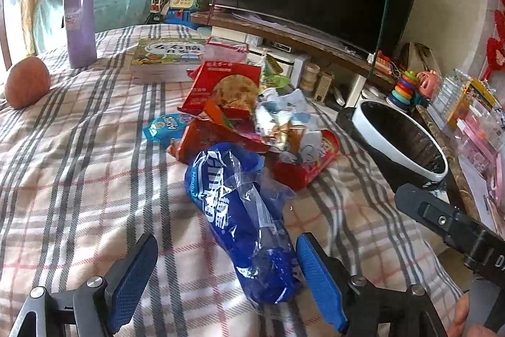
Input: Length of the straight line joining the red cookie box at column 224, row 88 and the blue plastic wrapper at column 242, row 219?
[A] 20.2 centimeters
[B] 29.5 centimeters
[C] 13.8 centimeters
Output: C
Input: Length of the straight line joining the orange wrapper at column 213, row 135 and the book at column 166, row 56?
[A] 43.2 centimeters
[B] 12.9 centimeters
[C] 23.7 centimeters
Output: C
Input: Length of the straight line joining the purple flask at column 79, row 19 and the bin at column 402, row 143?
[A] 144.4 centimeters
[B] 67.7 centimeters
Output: B
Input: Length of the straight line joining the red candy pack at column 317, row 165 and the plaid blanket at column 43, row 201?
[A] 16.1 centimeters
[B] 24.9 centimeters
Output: B
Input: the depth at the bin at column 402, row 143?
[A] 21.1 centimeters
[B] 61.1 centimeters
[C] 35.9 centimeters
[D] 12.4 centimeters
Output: C
